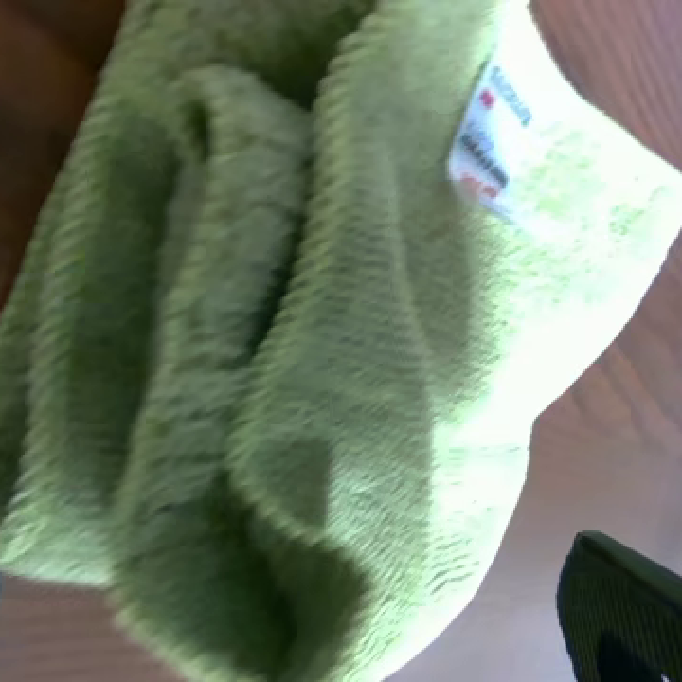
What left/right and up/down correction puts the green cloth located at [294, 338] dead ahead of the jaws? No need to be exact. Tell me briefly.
You'd go 4mm right and 36mm up.
